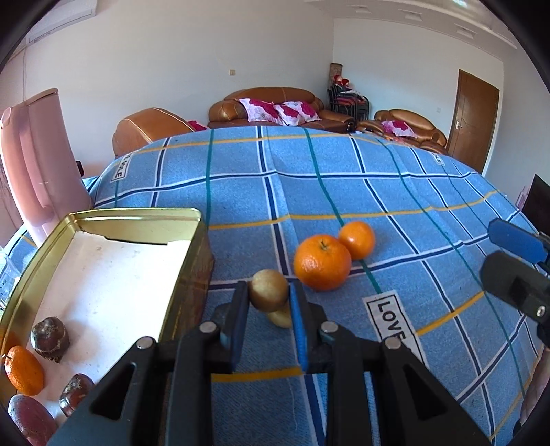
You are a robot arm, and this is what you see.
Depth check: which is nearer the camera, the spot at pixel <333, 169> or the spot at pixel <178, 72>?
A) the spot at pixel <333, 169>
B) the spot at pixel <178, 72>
A) the spot at pixel <333, 169>
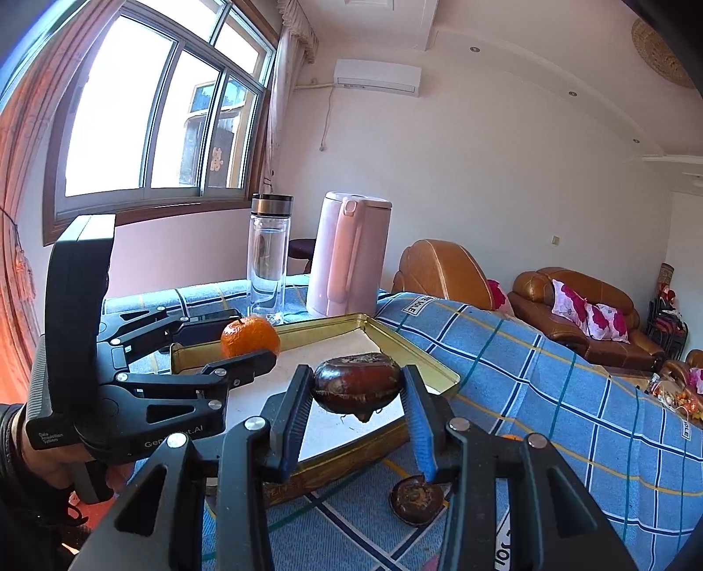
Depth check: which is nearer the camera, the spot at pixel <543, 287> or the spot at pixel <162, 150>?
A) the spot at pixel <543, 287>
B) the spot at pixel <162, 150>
B) the spot at pixel <162, 150>
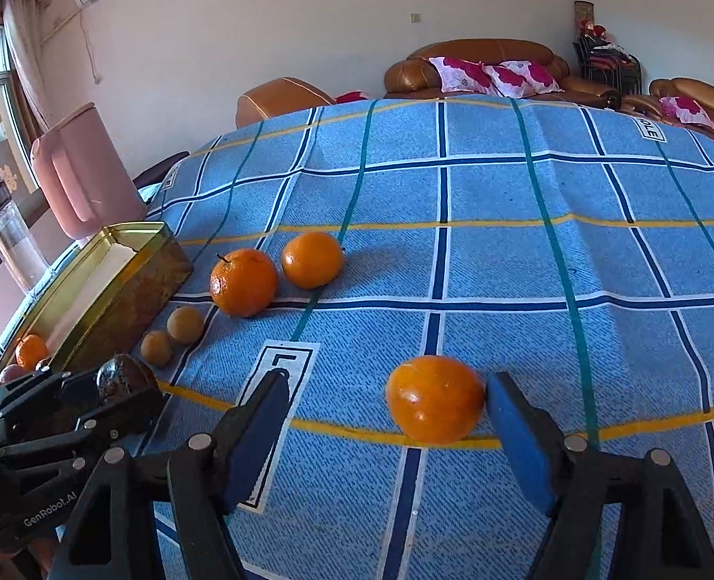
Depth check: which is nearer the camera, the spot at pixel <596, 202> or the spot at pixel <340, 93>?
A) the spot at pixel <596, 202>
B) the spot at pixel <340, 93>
A) the spot at pixel <596, 202>
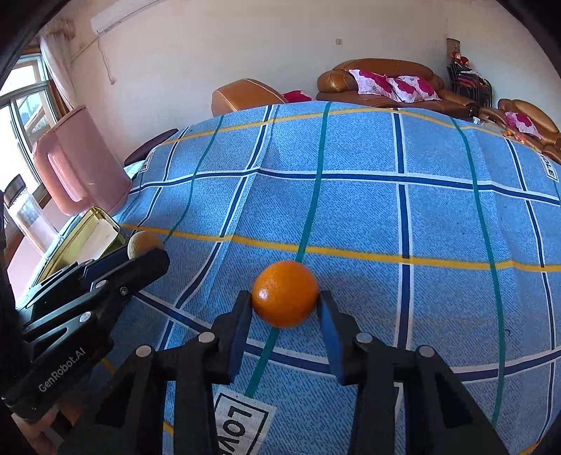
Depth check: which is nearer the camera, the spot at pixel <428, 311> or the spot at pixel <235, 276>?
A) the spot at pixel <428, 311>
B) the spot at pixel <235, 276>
A) the spot at pixel <428, 311>
